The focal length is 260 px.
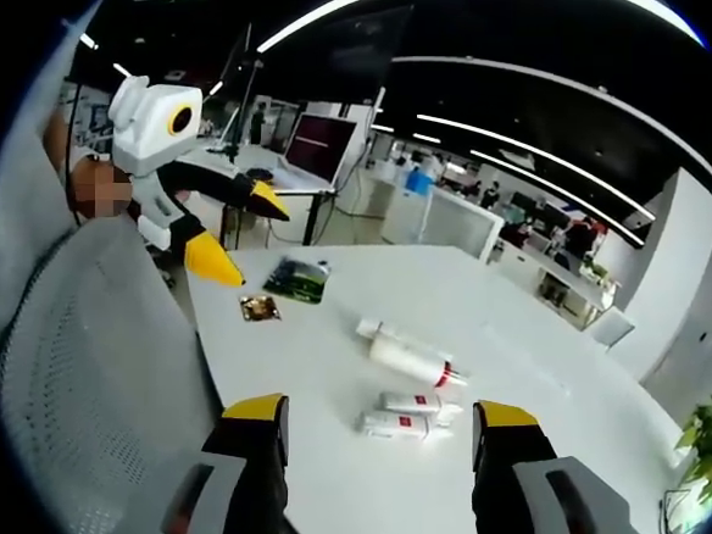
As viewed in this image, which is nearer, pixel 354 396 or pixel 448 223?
pixel 354 396

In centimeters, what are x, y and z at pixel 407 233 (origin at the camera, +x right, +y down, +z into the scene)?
(61.7, -40.5, 303.1)

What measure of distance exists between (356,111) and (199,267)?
4.897 metres

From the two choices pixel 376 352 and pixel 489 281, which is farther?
pixel 489 281

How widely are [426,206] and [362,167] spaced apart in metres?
2.786

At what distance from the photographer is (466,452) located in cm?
25.2

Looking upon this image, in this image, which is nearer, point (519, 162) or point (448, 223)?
point (448, 223)

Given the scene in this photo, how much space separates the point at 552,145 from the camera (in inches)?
122.35

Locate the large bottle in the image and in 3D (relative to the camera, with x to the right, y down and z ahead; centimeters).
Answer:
[407, 354], at (7.6, 13.0, 36.3)

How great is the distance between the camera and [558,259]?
292.9cm

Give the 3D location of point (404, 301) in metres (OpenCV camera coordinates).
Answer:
(0.110, 0.079, 0.577)

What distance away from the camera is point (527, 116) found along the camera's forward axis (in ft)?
9.251

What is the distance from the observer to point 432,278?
752mm

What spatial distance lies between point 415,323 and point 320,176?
0.583 meters

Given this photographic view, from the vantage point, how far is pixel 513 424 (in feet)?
0.228

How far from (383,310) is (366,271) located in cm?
16.6

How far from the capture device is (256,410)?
0.283ft

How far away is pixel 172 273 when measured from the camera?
144.6 centimetres
